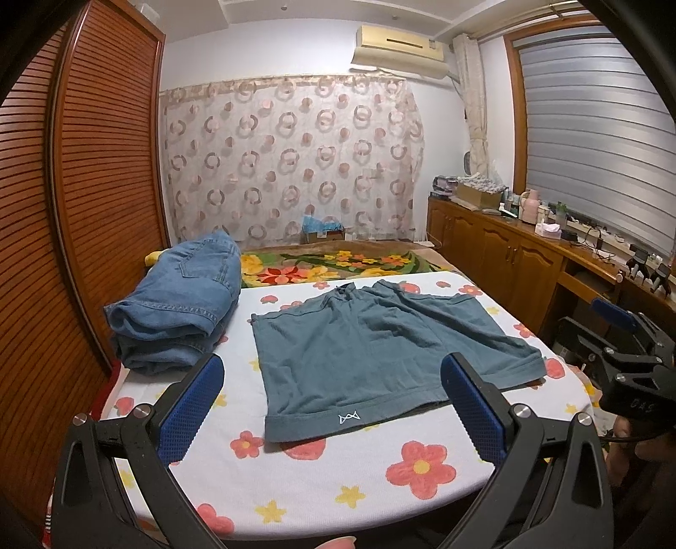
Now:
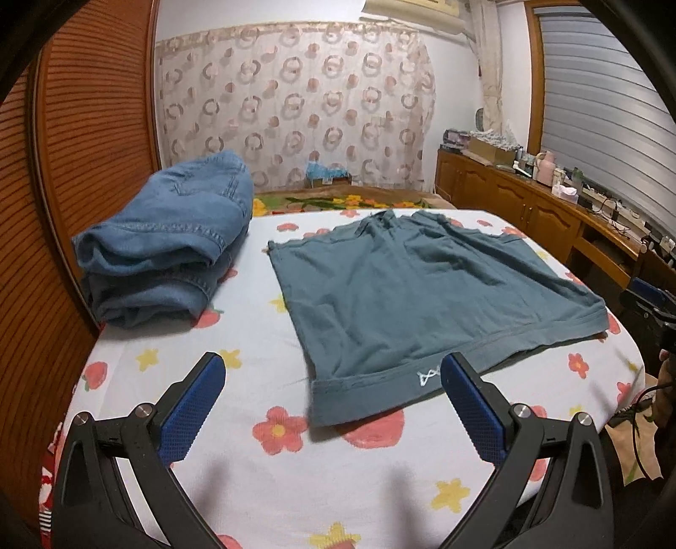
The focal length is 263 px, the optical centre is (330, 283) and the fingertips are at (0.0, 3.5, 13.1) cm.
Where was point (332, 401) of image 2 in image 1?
[277, 428]
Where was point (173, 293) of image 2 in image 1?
[181, 354]
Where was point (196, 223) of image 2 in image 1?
[196, 306]
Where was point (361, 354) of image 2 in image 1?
[300, 401]
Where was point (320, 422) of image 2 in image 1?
[267, 439]
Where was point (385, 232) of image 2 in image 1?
[345, 304]
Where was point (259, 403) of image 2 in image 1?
[236, 427]
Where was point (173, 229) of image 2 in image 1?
[180, 310]
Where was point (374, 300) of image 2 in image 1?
[321, 363]
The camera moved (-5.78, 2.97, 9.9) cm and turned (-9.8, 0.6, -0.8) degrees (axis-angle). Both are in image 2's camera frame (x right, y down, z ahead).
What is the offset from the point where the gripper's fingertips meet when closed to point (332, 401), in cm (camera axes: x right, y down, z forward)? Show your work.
Match in image 1: (277, 428)
Lens distortion: too large to triangulate
Estimated depth: about 15.3 cm
Right of the camera: about 0.1 cm
Down from the camera: about 7.4 cm
From the fingertips = (right, down, depth) - fingertips = (0.1, 7.4, 15.3) - (0.0, 3.5, 13.1) = (0.1, 3.9, 2.2) cm
Between the fingers? no
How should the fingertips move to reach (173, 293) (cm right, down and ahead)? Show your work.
Match in image 1: (181, 354)
Lens distortion: too large to triangulate
Estimated depth: about 20.2 cm
Right of the camera: about -13.9 cm
Down from the camera: about 0.9 cm
From the fingertips = (right, down, depth) - fingertips = (-13.9, 0.9, 20.2) - (0.0, 3.5, 13.1) = (-13.9, -2.6, 7.1) cm
Between the fingers? no
